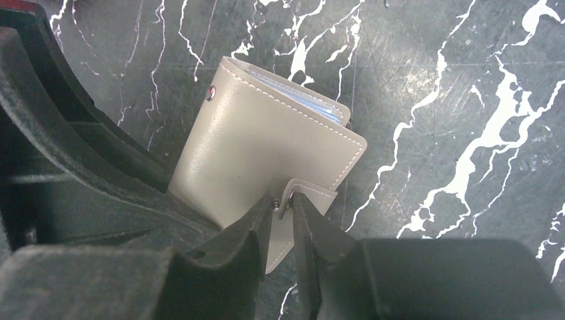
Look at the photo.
[request] How far is the card holder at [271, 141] from my fingertips (mm)? A rough figure will do.
[reply] 33
